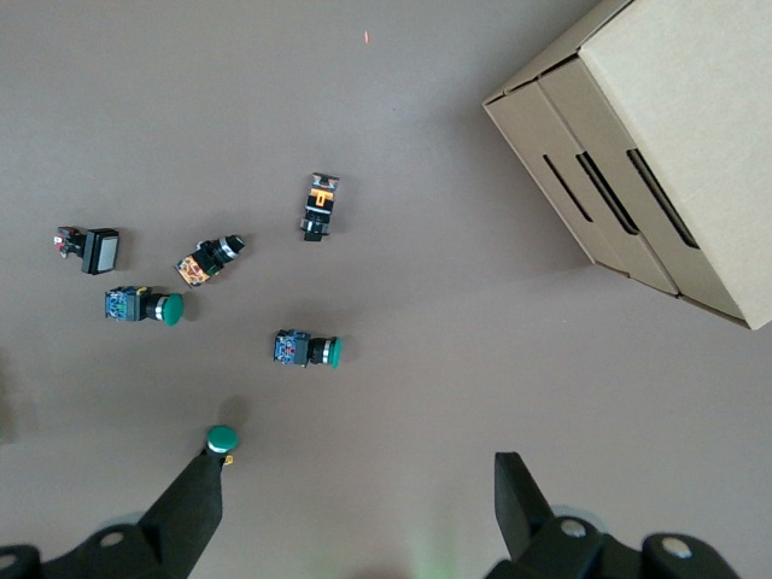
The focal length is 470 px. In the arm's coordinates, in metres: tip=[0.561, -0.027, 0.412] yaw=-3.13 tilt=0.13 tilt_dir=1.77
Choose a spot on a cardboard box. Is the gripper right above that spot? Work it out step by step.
Cardboard box: pixel (636, 121)
Spot straight below the gripper: (367, 257)
Offset right in the image ≈ 0.179 m
Offset up in the image ≈ 0.129 m
Image right, in the arm's axes = (cos(yaw), sin(yaw)) = (cos(-3.13), sin(-3.13)) = (-1.000, -0.012)
Image up, in the arm's axes = (-sin(yaw), cos(yaw)) = (0.012, -1.000)
Move = offset right × image right + offset up × image up = 0.179 × (-1.000, -0.012) + 0.129 × (0.012, -1.000) = (-0.177, -0.131) m
Goal = tip + move = (0.561, -0.027) + (-0.177, -0.131) = (0.384, -0.158) m
Distance to move = √((-0.177)² + (-0.131)²) = 0.220 m
Lined up (within 0.02 m)? 0.220 ≥ 0.02, so no
